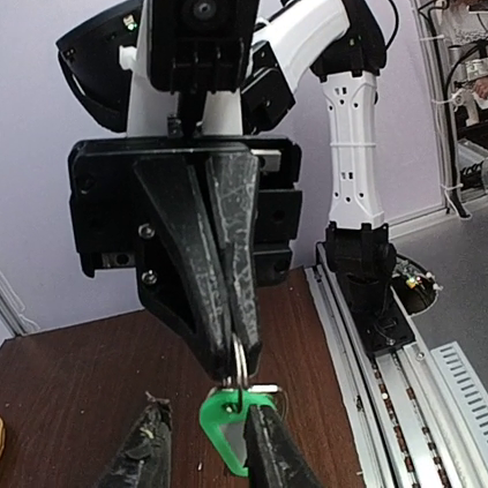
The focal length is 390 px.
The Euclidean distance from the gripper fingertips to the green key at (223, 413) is 0.6 cm.
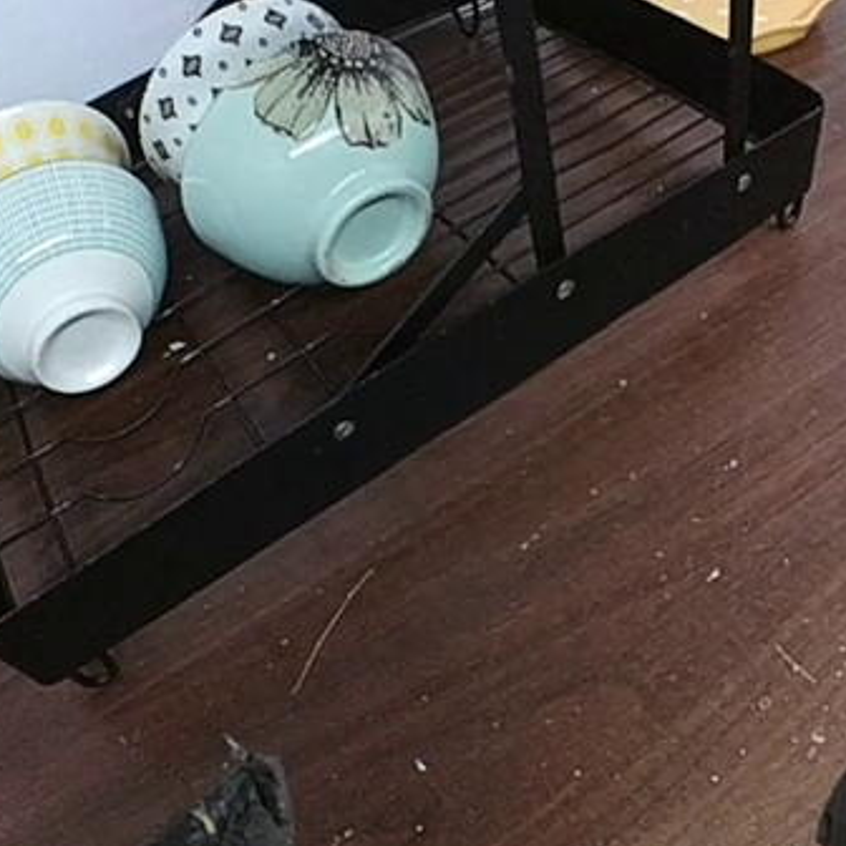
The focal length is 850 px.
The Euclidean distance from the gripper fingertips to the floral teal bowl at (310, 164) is 26.2 cm.
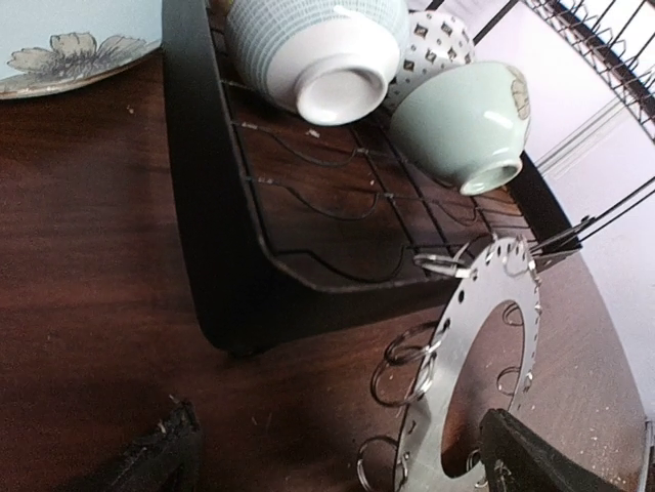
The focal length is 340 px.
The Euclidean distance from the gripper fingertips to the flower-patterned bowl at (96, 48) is 22.4 cm.
